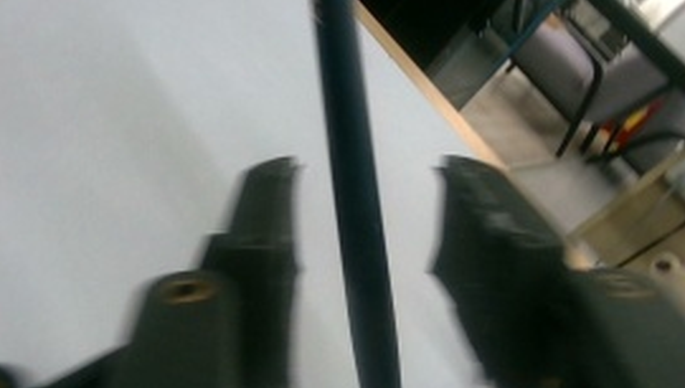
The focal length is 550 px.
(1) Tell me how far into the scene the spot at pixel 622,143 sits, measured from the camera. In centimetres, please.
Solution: about 380.5 centimetres
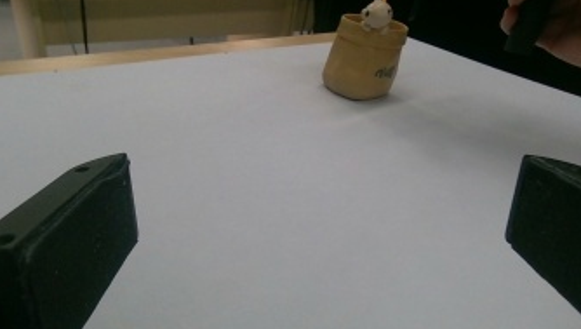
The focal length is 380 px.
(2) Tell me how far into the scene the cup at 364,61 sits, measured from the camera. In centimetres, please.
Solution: about 39.0 centimetres
